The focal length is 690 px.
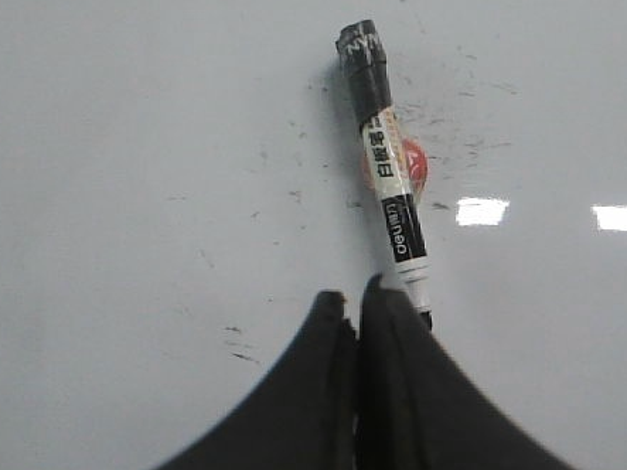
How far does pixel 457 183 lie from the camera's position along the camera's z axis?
31.8 centimetres

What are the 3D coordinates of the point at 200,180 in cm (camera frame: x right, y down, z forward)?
(-5.3, -2.6, 33.2)

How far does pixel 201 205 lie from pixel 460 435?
0.269 m

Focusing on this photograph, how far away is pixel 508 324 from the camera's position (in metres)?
0.315

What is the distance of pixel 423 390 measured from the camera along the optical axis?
0.084 metres

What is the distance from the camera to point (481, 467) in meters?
0.067

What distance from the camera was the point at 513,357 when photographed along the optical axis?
31.5 cm

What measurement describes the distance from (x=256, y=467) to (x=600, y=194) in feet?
0.926

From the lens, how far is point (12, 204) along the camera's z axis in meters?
0.343

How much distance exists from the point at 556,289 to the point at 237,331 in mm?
148

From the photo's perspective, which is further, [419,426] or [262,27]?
[262,27]

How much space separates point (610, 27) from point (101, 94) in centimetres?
24.4

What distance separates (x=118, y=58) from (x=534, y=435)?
0.860 ft

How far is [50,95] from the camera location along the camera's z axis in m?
0.343

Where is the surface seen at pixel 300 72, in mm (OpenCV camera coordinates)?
(-6, -77, 328)

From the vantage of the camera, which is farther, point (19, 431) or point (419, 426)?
point (19, 431)

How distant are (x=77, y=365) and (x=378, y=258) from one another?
14.8 centimetres

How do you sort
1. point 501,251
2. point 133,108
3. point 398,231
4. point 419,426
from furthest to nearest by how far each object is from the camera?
point 133,108 → point 501,251 → point 398,231 → point 419,426

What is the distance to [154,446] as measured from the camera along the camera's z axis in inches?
13.17

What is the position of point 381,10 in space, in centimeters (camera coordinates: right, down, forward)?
(3.2, -10.7, 32.4)

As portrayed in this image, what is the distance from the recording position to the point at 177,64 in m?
0.336

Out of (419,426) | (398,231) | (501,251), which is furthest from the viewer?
(501,251)
